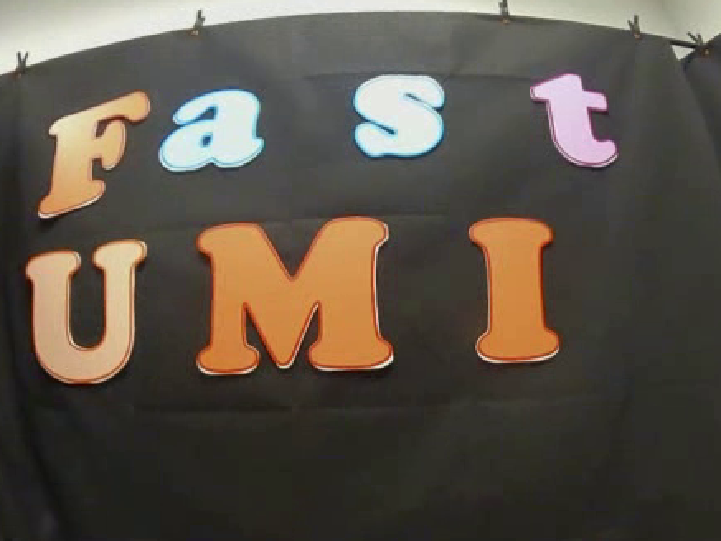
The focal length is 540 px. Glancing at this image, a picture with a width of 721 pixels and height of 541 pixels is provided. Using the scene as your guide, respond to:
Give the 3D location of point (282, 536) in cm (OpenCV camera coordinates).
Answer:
(-17.2, 59.3, 94.3)

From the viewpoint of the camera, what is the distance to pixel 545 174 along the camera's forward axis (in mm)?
1202

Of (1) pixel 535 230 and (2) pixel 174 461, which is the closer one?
(2) pixel 174 461

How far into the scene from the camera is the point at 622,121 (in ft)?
4.207

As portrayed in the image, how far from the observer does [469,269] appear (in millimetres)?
1106

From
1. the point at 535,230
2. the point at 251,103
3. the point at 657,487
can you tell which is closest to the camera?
the point at 657,487

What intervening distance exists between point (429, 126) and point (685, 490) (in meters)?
1.112

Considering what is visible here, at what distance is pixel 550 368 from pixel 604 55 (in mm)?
1113

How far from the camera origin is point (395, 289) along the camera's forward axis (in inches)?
42.99

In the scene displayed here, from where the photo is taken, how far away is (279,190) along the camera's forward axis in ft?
3.899

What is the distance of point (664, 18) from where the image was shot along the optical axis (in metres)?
2.637

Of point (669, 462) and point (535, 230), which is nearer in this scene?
point (669, 462)

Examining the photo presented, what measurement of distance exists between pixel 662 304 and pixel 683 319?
6.3 cm

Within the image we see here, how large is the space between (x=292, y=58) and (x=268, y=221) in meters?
0.576

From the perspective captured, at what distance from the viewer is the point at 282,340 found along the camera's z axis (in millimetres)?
1058

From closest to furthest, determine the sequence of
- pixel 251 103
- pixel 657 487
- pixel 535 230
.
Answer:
pixel 657 487, pixel 535 230, pixel 251 103

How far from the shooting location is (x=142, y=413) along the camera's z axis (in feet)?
3.410

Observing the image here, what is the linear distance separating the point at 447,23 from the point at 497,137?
51.2 centimetres

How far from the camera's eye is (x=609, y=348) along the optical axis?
3.380 ft

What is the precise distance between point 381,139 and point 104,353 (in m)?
0.827

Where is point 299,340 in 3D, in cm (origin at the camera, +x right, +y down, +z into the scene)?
(-12.2, 15.5, 105.8)

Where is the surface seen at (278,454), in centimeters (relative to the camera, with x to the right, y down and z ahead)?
(-17.0, 40.2, 99.0)

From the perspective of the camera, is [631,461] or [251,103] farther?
[251,103]
